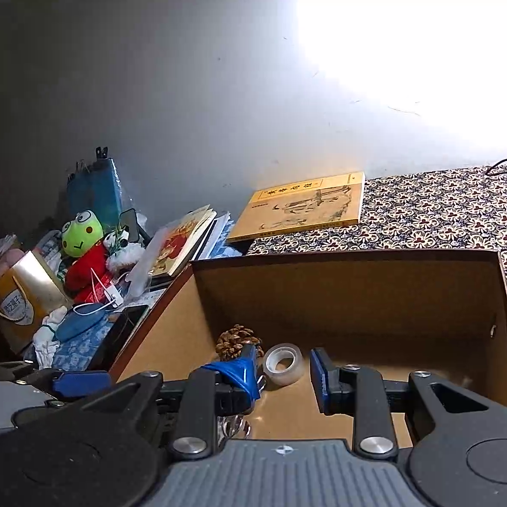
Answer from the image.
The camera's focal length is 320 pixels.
> Planning a pinch grasp on the large tape roll at [280, 351]: how wide is it? Give it in millimeters. Return JSON.
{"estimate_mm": 41}
> Guess how far the large tape roll at [280, 351] is from the lens. Give it in millimeters. Return JSON.
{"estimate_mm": 324}
> Let me know the depth of the brown pinecone. Give it in millimeters. Return JSON.
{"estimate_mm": 314}
